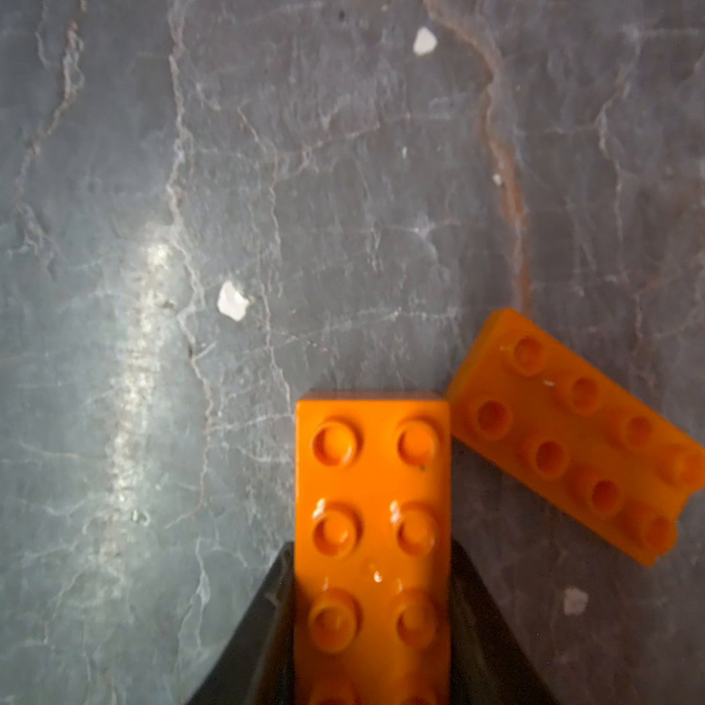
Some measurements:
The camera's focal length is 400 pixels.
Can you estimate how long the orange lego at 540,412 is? approx. 6.5 centimeters
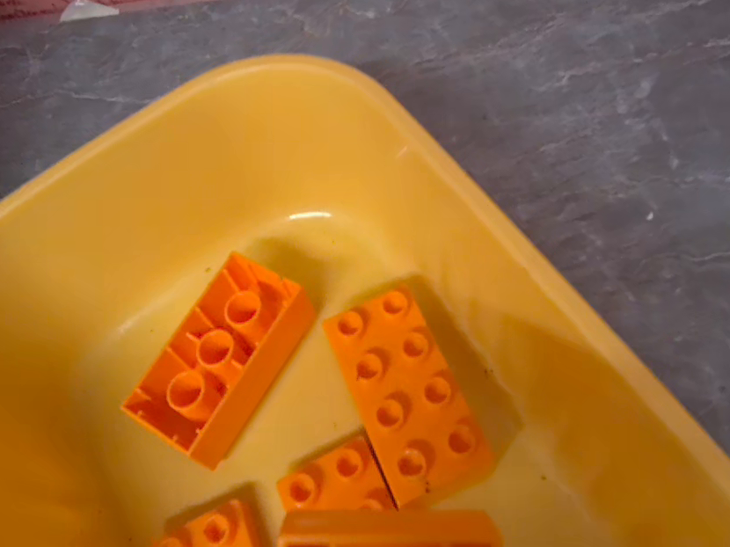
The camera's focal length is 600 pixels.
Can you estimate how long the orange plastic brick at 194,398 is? approx. 6.5 centimeters
